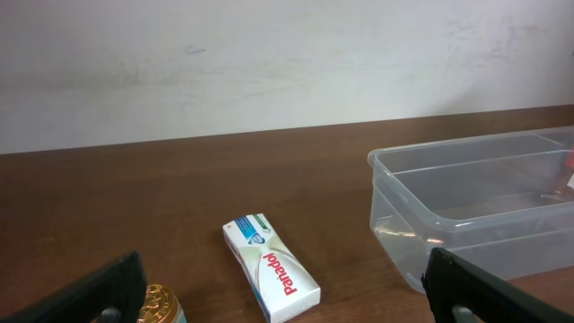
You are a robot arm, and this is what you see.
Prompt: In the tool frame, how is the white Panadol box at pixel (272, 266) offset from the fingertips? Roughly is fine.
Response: The fingertips will meet the white Panadol box at pixel (272, 266) after a gripper-frame move of 1 cm left, 14 cm down and 13 cm forward.

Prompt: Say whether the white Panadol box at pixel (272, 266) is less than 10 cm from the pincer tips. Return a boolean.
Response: False

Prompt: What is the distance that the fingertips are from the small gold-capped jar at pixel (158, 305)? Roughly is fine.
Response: 17 cm from the fingertips.

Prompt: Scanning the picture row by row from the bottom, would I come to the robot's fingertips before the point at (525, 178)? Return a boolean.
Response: True.

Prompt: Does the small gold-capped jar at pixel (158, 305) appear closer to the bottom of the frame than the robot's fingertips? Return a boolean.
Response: True.

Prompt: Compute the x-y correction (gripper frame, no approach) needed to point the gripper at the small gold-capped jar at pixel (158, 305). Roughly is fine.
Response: The gripper should go 9 cm left and 12 cm down.

